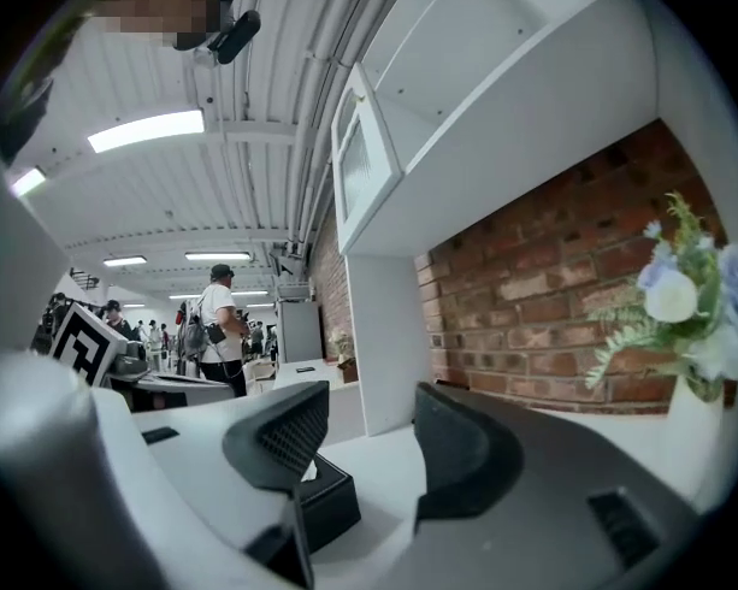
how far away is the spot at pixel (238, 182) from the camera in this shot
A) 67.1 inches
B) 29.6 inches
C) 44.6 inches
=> A
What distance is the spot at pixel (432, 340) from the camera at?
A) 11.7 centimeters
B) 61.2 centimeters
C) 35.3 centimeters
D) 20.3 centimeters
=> B
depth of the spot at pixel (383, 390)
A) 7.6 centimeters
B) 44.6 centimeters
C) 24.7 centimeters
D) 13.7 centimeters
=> B
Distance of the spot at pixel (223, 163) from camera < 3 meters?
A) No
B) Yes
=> B
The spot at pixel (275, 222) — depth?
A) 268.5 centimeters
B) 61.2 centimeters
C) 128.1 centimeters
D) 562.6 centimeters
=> A
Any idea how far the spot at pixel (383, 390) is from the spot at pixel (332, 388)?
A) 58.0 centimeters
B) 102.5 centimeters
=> A
